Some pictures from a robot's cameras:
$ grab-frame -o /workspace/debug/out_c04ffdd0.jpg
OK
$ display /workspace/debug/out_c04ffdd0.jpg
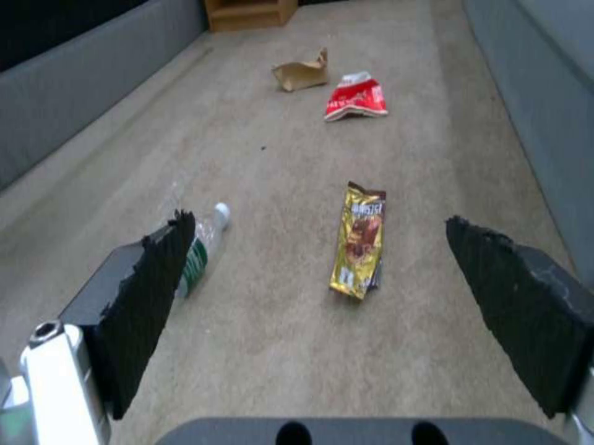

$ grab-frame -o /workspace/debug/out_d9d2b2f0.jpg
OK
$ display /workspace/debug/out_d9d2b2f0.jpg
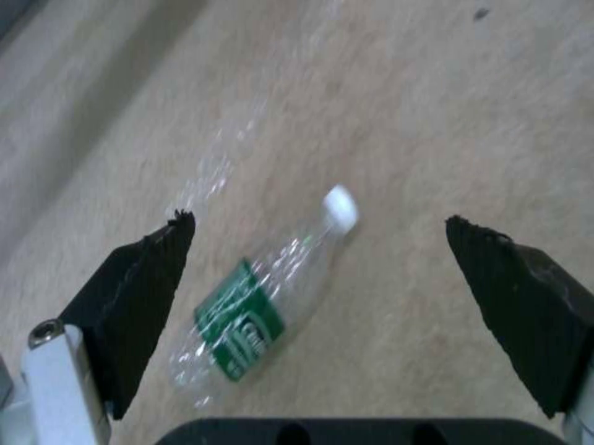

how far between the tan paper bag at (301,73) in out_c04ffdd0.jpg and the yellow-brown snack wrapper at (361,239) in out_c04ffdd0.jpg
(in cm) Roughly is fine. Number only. 57
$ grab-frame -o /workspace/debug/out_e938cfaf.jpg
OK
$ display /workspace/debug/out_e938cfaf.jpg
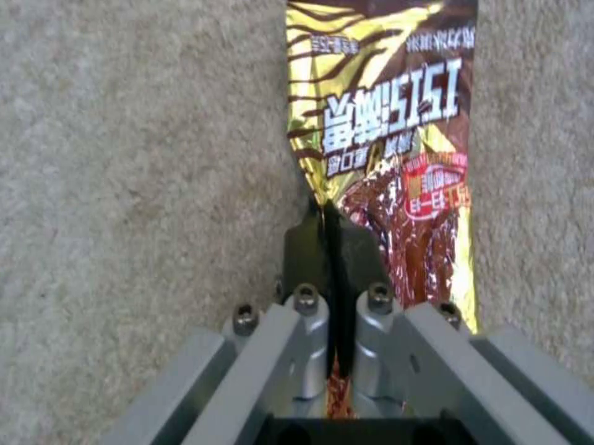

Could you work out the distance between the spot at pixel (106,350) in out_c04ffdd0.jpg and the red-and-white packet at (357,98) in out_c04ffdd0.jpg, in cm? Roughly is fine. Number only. 81
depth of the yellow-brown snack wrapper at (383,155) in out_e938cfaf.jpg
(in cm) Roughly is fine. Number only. 13
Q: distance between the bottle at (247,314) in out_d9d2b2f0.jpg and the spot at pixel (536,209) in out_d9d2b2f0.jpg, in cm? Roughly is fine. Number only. 24
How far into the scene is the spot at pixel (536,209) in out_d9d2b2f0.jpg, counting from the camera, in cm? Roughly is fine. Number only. 24
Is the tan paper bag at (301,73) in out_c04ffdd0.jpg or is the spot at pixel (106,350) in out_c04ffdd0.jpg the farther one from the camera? tan paper bag at (301,73) in out_c04ffdd0.jpg
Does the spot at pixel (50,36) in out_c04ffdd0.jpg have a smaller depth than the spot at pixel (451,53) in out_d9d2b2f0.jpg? No.
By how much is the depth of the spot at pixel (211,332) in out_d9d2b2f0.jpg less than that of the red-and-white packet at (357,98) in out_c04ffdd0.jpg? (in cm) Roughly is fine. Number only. 58
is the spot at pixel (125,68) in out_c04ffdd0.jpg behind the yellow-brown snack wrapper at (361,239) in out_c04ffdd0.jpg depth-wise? Yes.
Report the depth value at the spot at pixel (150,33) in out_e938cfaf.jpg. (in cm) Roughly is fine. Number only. 13
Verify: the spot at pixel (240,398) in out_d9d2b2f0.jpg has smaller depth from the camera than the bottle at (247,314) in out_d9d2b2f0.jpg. No.
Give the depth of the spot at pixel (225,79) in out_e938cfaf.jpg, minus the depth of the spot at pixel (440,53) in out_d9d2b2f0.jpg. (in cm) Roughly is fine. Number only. -17
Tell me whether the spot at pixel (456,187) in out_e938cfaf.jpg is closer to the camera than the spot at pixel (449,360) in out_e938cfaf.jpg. No.
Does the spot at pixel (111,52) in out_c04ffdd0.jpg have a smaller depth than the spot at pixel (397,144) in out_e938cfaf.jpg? No.
